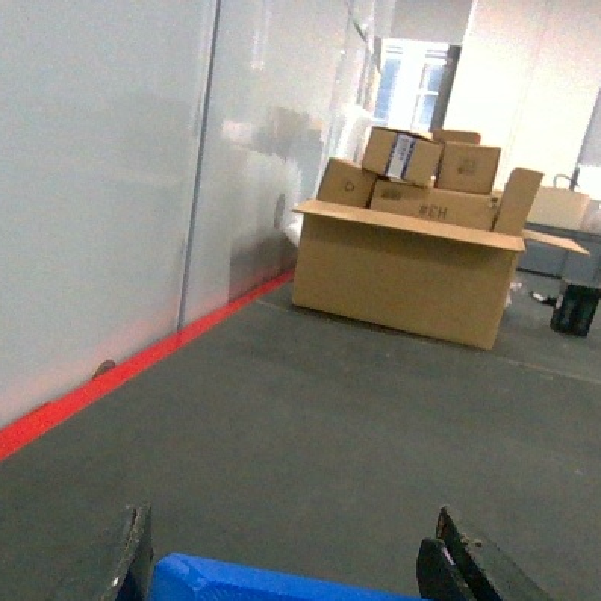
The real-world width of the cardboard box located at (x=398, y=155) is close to 0.3ft.
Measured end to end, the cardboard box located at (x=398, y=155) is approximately 0.5ft.
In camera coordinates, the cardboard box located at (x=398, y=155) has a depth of 4.3ft.
